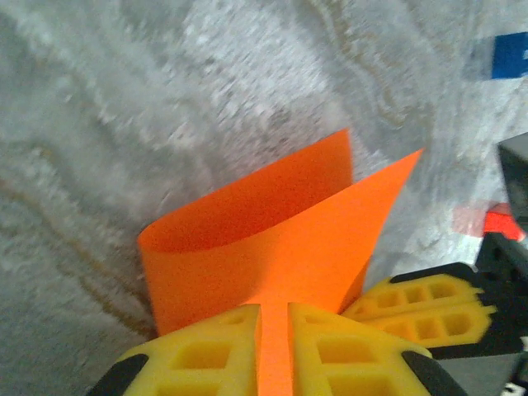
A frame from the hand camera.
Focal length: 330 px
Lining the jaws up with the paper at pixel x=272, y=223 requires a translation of 0.0 cm to the left and 1.6 cm up.
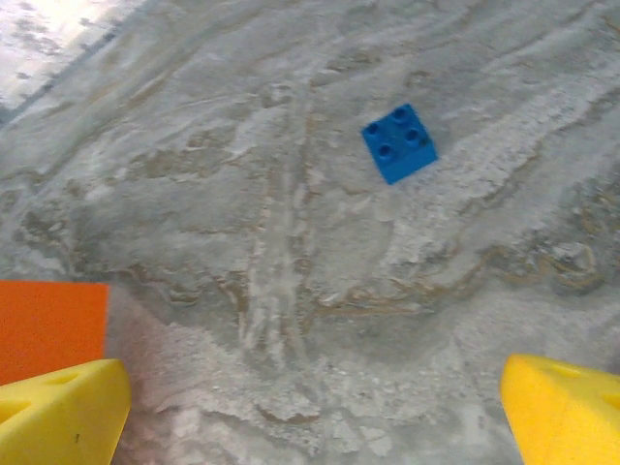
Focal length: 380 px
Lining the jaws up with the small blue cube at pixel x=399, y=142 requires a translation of 4.8 cm to the right and 2.8 cm up.
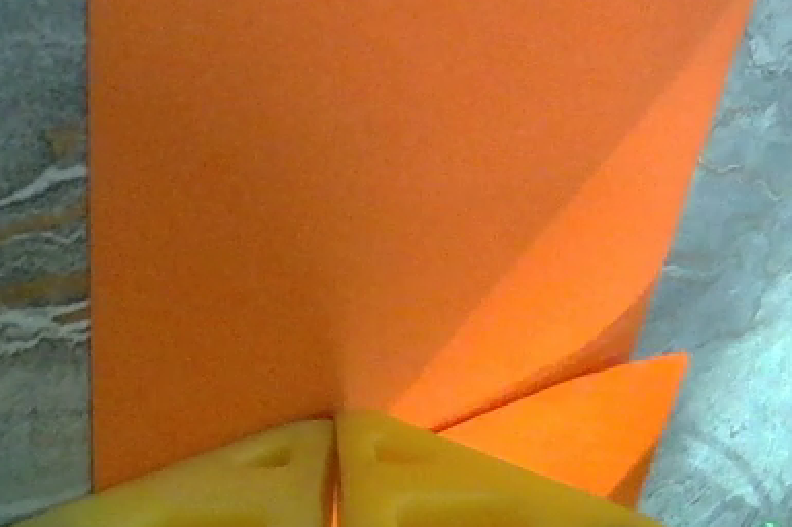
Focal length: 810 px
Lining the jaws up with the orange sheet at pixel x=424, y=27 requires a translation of 1.0 cm to the right and 4.9 cm up.
